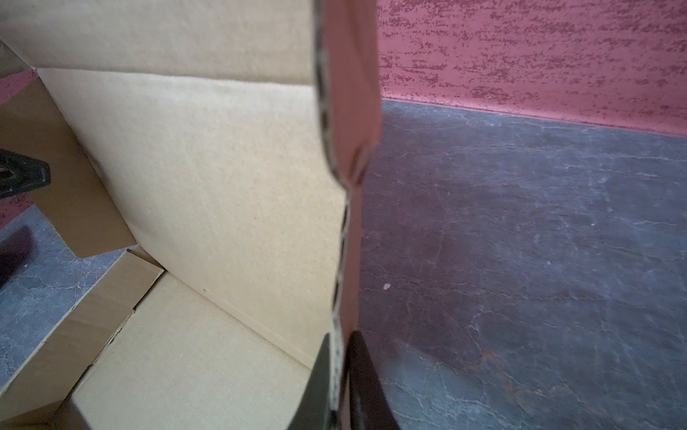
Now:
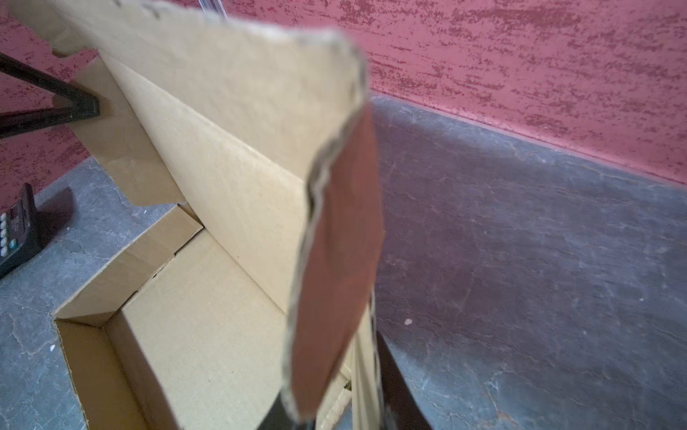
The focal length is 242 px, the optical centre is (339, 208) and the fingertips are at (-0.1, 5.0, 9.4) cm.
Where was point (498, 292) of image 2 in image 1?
[467, 243]
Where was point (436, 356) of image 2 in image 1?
[417, 312]
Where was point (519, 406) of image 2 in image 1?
[500, 342]
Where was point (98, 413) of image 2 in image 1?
out of view
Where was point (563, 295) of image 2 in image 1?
[525, 234]
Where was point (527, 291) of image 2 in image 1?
[493, 237]
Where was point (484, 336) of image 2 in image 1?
[459, 285]
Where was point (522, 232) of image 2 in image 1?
[481, 187]
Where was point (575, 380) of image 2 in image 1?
[546, 306]
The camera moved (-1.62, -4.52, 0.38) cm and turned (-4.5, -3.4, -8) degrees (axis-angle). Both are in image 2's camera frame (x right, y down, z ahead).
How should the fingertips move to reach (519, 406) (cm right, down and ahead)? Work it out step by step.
In image 1: (500, 342)
Lens distortion: small, but non-square pixels can throw off triangulation
Depth ≈ 19.7 cm
Right of the camera ≈ 14.7 cm
Down from the camera ≈ 15.2 cm
From the fingertips = (right, down, depth) − fingertips = (14.7, 15.2, 19.7) − (-0.1, 5.0, 9.4) = (14.8, 10.2, 10.3) cm
Would closing now pinch that exact spot? no
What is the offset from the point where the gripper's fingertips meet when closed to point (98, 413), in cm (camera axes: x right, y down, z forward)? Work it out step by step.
In image 1: out of view, so can't triangulate
Depth ≈ 20.3 cm
Right of the camera ≈ -20.3 cm
Down from the camera ≈ 16.2 cm
From the fingertips = (right, down, depth) − fingertips = (-20.3, 16.2, 20.3) − (-0.1, 5.0, 9.4) = (-20.2, 11.2, 10.9) cm
Would closing now pinch that exact spot? no
